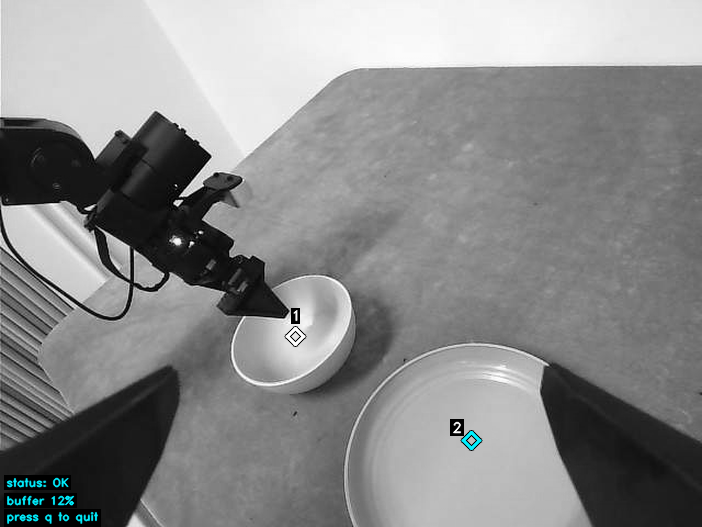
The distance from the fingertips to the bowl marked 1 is 0.443 m.
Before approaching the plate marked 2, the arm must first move 0.091 m to the right and 0.210 m down.
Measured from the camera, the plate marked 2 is 0.405 m away.
